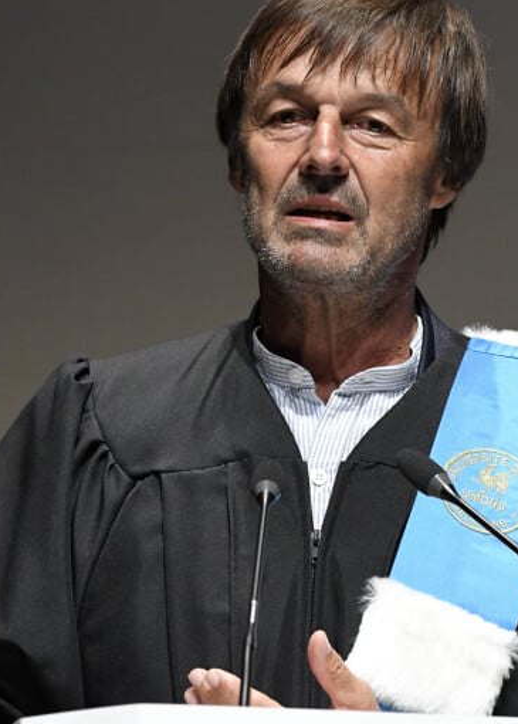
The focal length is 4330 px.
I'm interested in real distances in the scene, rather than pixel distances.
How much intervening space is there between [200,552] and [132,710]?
2.26 metres

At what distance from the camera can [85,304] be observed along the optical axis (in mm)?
9125

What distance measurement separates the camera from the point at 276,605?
5.52 metres

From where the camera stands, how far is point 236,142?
617 centimetres

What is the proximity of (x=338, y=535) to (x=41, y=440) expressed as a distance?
49 cm

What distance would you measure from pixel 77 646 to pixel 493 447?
0.71m

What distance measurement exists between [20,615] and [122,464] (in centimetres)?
41

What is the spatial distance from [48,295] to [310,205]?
331 centimetres

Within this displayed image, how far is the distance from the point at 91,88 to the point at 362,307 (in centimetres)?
343

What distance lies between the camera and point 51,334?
356 inches

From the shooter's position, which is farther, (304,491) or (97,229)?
(97,229)

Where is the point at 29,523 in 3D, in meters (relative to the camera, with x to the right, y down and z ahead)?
(-0.30, 0.21, 5.71)

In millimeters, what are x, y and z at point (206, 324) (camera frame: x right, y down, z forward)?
(-111, -80, 9156)

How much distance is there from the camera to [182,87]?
9.34 m

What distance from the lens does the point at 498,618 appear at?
221 inches

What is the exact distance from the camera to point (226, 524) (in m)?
5.66

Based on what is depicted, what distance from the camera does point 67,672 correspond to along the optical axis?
544cm

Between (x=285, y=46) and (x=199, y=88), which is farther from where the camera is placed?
(x=199, y=88)

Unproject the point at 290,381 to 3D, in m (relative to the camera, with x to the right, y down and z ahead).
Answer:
(0.04, 0.03, 5.97)

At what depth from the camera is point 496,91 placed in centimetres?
936

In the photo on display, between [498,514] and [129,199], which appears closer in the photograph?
[498,514]
